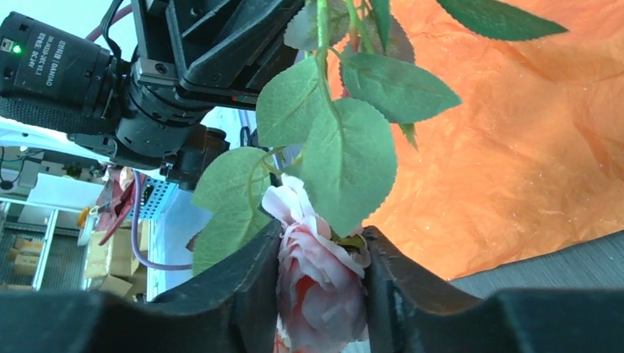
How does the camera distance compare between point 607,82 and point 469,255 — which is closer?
point 607,82

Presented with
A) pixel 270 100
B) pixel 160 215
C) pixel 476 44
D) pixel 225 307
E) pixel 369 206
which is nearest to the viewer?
pixel 225 307

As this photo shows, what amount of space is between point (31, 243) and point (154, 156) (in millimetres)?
3972

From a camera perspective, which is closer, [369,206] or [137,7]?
[369,206]

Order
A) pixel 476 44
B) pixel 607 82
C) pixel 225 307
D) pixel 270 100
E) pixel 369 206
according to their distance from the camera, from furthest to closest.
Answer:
pixel 476 44
pixel 607 82
pixel 270 100
pixel 369 206
pixel 225 307

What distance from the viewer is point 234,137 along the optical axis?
0.681 meters

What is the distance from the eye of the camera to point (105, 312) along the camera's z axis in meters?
0.035

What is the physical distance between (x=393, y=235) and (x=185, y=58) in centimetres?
24.9

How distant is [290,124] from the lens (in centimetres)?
13.9

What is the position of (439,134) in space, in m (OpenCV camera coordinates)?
(0.119, -0.039, 0.336)

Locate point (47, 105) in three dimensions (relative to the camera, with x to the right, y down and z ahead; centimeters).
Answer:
(-16.2, -4.3, 23.1)

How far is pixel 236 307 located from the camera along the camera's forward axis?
0.222ft

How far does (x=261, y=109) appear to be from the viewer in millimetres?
144

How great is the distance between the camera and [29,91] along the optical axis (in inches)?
8.77

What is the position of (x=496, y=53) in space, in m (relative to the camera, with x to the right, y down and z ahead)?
(0.158, -0.105, 0.305)

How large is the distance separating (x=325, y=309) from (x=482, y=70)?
281 millimetres

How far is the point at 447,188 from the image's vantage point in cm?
31.5

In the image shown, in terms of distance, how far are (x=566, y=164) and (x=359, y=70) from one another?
19.3 cm

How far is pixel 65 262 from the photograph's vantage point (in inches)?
133.07

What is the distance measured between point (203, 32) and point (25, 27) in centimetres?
12.5

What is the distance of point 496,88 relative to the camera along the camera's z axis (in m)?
0.298

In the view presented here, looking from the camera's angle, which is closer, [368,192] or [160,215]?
[368,192]

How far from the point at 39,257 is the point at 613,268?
4.148 metres
